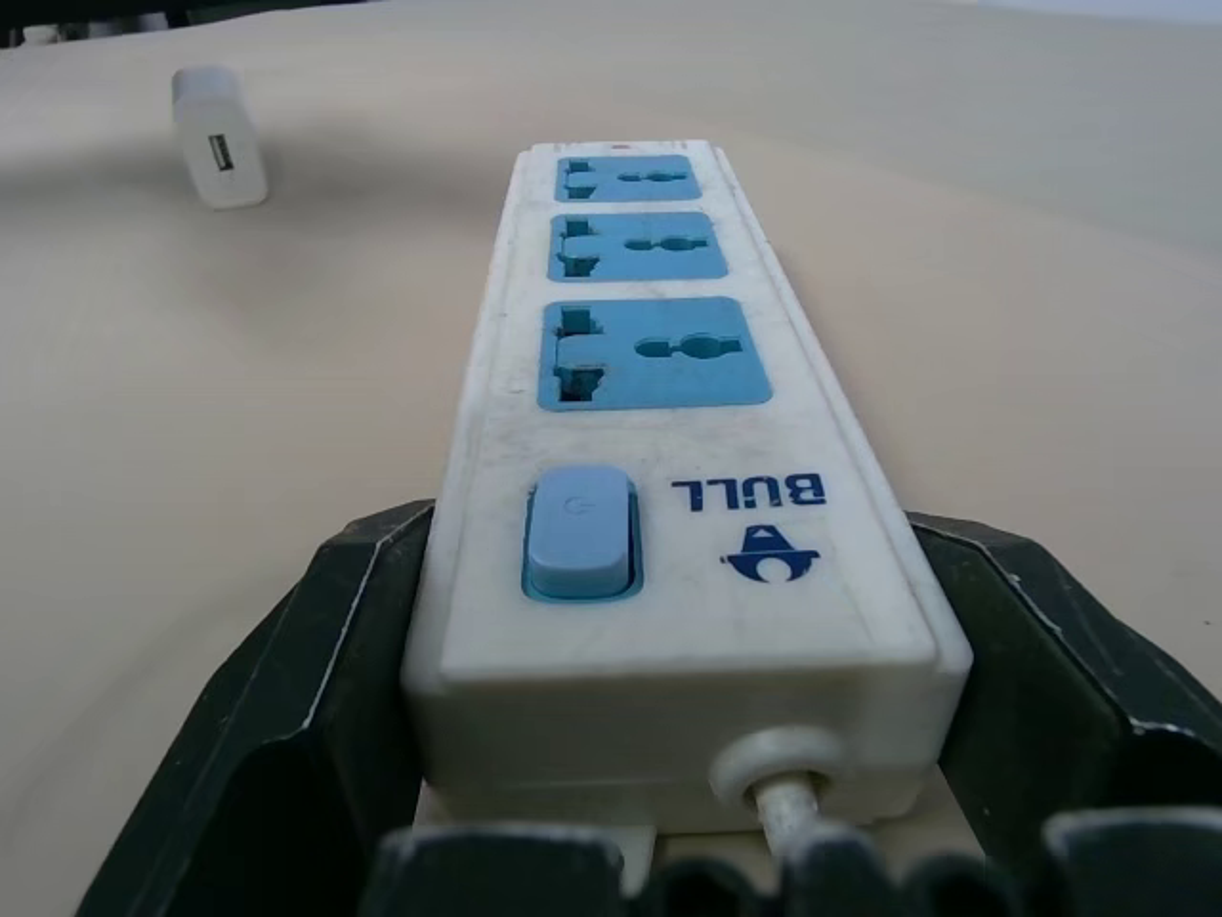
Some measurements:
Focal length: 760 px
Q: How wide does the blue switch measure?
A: 12 millimeters
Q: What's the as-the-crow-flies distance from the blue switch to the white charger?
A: 258 millimeters
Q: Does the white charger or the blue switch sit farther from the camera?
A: the white charger
